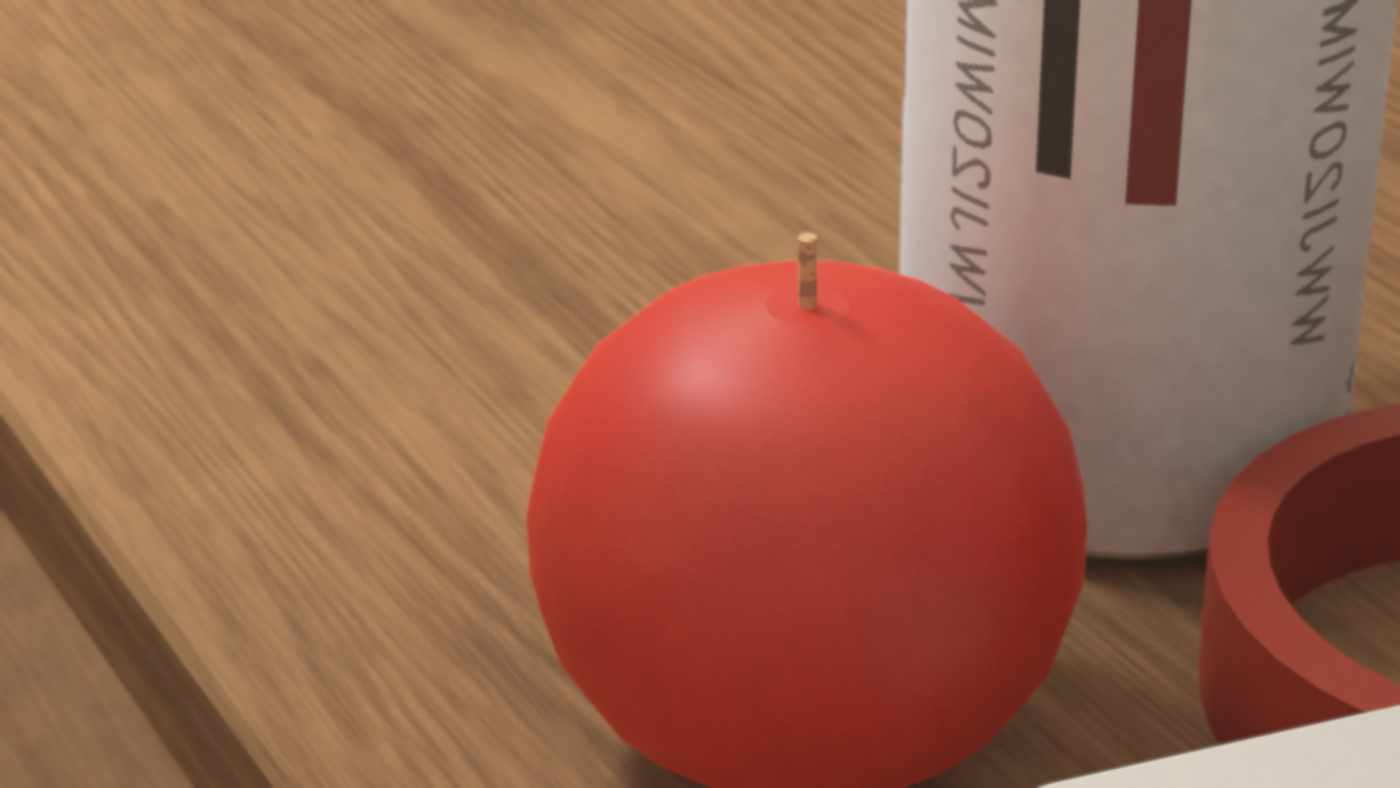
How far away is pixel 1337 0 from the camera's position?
427mm

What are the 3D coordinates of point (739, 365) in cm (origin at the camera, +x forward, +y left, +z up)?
(39.0, -0.5, 0.4)

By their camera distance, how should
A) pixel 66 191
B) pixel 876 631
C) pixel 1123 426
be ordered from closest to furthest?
1. pixel 876 631
2. pixel 1123 426
3. pixel 66 191

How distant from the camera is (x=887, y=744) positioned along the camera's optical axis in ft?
1.288

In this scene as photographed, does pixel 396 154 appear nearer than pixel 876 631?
No

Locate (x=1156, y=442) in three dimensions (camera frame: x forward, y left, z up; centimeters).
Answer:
(45.6, -7.0, -0.7)

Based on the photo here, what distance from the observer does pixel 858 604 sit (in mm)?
381

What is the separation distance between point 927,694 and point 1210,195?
0.093m

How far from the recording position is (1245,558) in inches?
16.99

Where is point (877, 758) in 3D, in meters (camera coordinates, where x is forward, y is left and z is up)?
(0.394, -0.023, -0.048)

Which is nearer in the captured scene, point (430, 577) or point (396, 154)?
point (430, 577)

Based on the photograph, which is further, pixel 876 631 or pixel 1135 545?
pixel 1135 545

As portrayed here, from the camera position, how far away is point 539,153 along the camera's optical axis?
60.2 cm

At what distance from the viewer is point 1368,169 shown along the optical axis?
45.4 centimetres

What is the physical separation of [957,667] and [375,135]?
0.846 ft

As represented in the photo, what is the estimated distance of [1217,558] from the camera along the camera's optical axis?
432 millimetres

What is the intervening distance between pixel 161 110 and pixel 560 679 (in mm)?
220

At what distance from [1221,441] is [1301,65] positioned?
6.2 centimetres

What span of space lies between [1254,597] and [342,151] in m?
0.248

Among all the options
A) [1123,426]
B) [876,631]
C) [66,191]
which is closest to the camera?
[876,631]

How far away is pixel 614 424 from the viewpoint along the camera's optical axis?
0.395m

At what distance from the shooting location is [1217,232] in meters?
0.438
